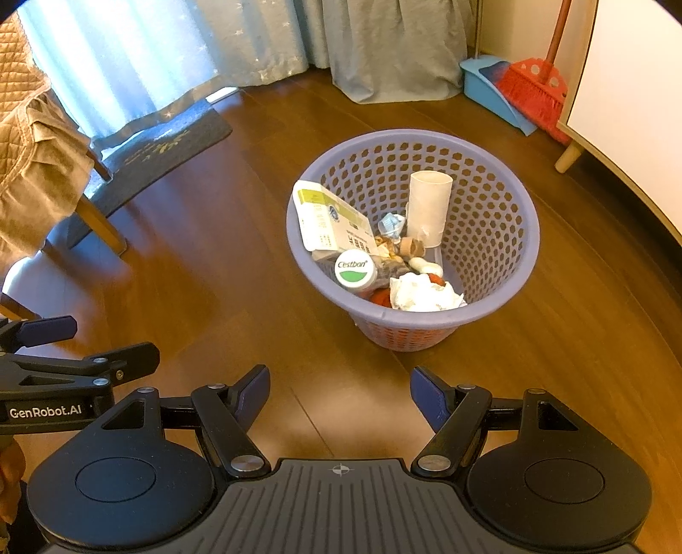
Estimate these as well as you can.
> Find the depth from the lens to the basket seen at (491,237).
346 millimetres
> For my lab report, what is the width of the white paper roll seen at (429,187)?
51 millimetres
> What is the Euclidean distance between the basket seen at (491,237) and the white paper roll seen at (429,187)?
94 millimetres
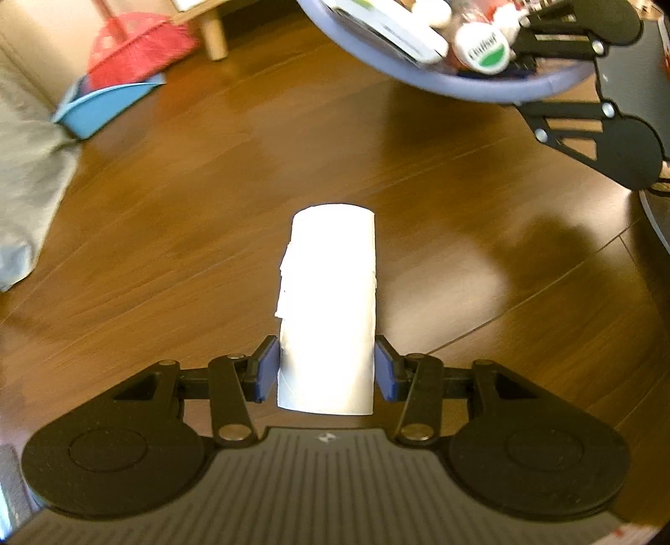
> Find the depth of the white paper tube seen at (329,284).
135 millimetres
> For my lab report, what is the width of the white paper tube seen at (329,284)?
46 millimetres
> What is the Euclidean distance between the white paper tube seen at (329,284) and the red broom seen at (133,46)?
677 millimetres
